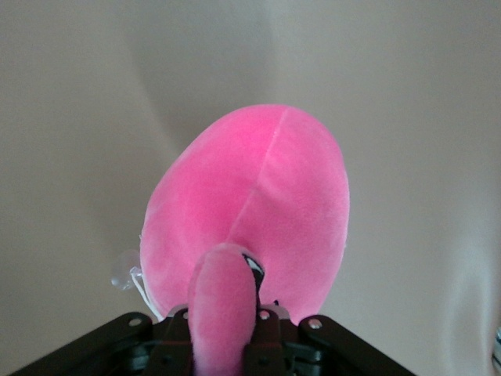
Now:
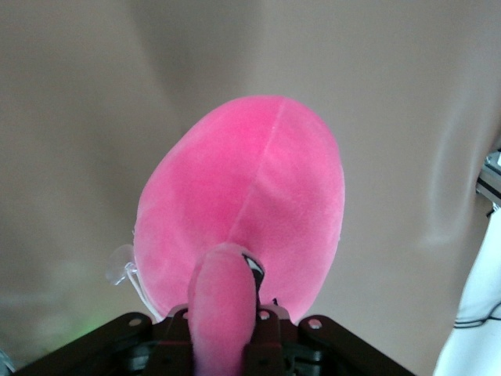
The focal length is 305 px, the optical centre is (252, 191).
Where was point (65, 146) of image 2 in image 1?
hidden
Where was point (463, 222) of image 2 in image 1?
out of view
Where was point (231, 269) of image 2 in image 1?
moved
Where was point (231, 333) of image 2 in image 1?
moved
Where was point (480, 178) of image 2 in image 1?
[493, 357]
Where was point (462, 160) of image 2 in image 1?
[470, 346]
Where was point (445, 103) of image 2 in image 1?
[441, 306]
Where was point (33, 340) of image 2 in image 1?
out of view
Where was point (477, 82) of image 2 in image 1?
[467, 290]
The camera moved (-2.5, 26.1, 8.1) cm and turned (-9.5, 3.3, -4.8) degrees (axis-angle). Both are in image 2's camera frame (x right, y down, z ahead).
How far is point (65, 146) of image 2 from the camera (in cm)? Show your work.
Match in image 1: hidden, so can't triangulate
Depth by eye ≈ 48.4 cm
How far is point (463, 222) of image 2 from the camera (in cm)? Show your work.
Match in image 1: out of view, so can't triangulate
Depth by eye ≈ 58.0 cm
